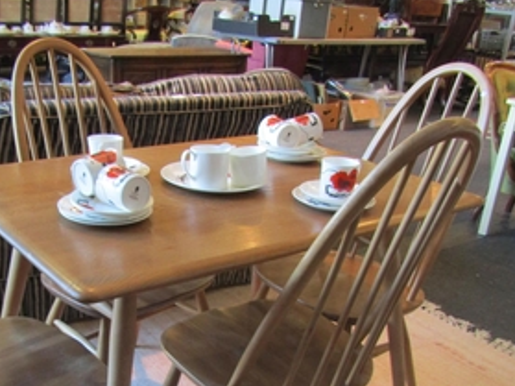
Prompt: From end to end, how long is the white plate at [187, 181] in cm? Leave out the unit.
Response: 18

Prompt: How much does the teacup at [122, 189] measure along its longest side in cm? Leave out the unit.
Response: 9

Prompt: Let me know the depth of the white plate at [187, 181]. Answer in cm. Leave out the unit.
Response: 153

